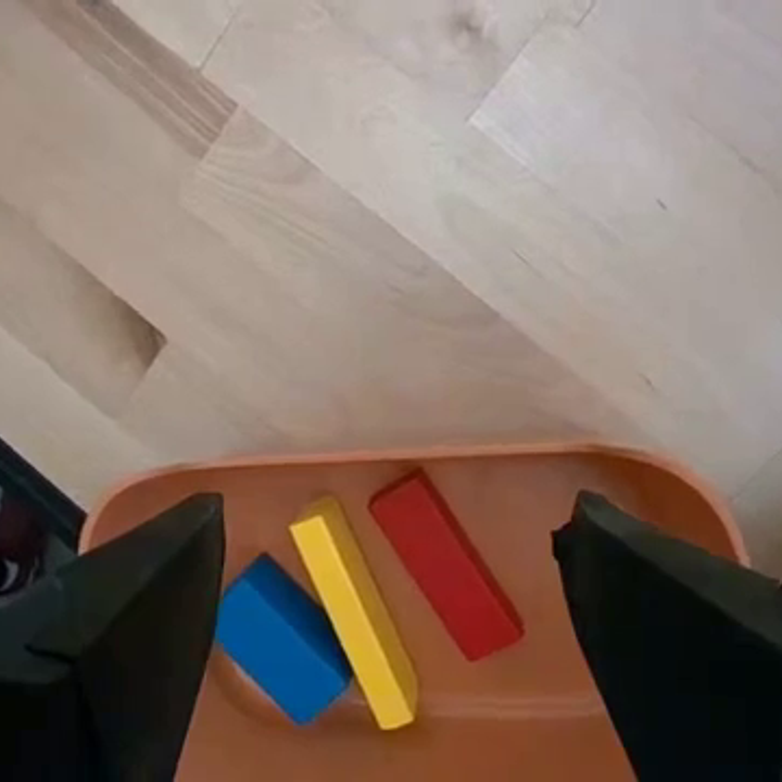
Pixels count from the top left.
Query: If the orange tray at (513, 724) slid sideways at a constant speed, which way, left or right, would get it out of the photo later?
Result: left
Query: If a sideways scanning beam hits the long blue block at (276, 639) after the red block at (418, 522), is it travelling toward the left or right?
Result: left
